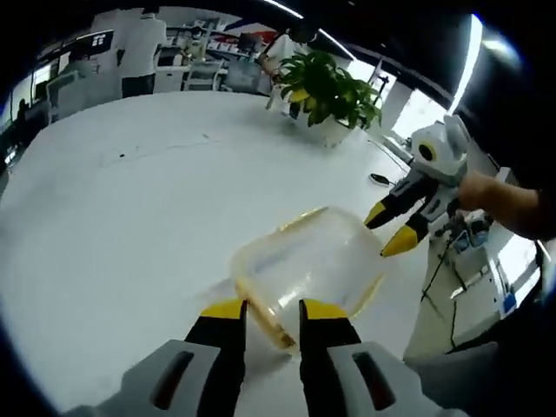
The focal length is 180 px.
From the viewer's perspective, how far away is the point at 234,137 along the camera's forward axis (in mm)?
440

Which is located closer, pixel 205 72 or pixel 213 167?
pixel 213 167

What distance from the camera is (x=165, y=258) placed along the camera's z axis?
0.182m

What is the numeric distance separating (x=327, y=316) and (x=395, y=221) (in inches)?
18.30

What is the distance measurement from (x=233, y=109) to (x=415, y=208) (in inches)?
32.80

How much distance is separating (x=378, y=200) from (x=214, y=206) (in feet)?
1.470

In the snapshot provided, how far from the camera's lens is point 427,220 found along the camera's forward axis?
0.154 m

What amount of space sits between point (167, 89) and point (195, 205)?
2965 millimetres

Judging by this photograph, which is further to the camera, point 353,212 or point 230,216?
point 353,212

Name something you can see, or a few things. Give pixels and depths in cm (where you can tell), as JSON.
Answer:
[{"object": "clear plastic food container", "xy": [306, 263]}, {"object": "white table", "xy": [129, 209], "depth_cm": 20.2}, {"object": "potted plant", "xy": [329, 90], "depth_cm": 44.4}]

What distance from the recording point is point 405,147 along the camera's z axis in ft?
9.947

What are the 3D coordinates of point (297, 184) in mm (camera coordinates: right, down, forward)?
(46, -62, 376)

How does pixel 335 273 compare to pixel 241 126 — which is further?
pixel 241 126

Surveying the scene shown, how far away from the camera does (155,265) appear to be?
17.2 centimetres

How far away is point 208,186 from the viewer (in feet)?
0.939

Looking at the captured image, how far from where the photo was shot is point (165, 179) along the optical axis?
26.4 cm

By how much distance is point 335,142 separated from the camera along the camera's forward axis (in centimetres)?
55.8

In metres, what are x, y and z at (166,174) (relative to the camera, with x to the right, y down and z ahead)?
(-0.187, -0.070, 0.273)
